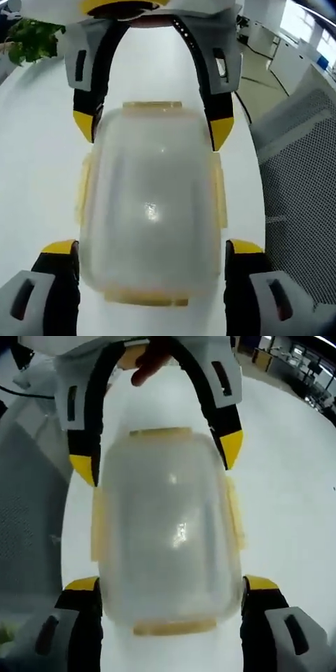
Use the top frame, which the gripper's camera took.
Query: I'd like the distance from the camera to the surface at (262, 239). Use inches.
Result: Measured from the camera, the surface at (262, 239) is 6 inches away.
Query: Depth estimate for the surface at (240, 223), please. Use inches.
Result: The surface at (240, 223) is at a depth of 7 inches.
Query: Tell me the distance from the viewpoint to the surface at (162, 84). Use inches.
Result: From the viewpoint of this photo, the surface at (162, 84) is 11 inches away.
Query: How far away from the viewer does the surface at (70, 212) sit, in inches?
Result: In camera coordinates, the surface at (70, 212) has a depth of 7 inches.
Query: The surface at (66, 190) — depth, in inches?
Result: In camera coordinates, the surface at (66, 190) has a depth of 7 inches.
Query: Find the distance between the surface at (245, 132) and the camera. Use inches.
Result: From the look of it, the surface at (245, 132) is 9 inches from the camera.
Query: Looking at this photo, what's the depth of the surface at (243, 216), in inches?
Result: The camera sees the surface at (243, 216) at a depth of 7 inches.
